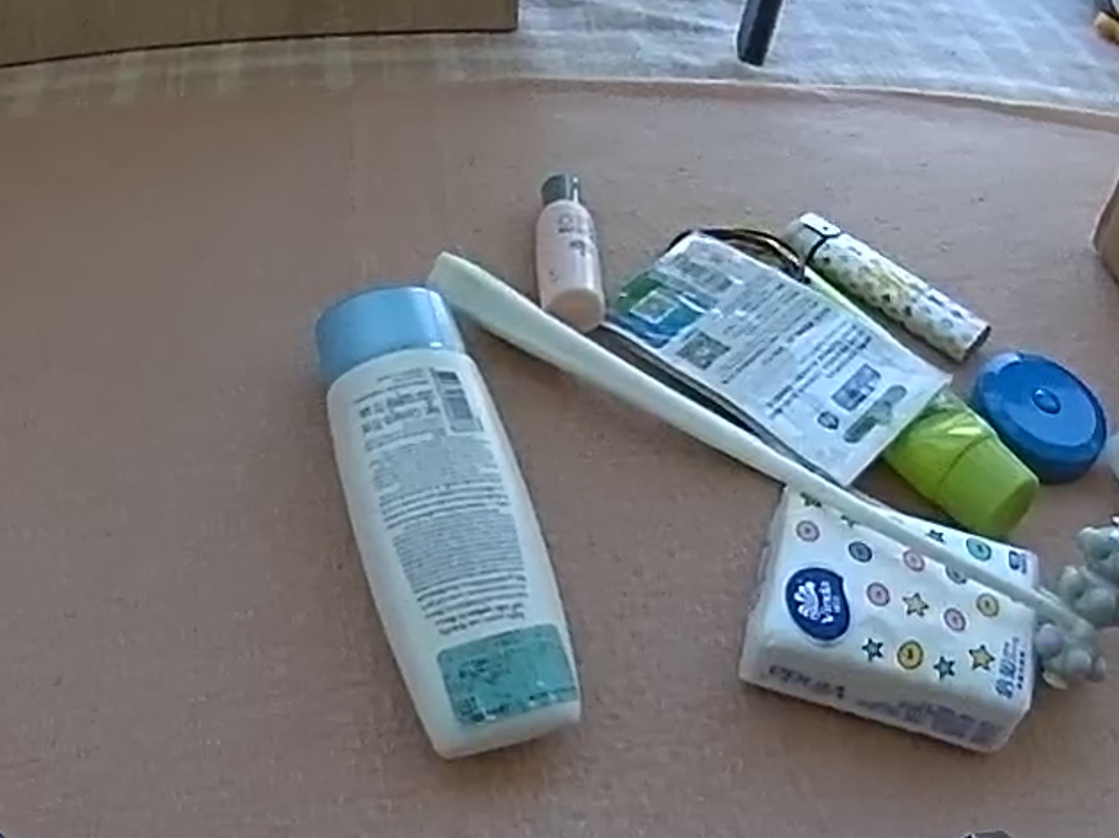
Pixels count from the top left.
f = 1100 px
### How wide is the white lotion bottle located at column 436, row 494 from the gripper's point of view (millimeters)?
49 millimeters

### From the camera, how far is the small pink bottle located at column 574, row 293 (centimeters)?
37.2 centimeters

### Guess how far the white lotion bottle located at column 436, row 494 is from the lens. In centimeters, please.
30.4 centimeters

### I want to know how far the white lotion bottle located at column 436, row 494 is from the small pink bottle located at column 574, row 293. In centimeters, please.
10.7 centimeters

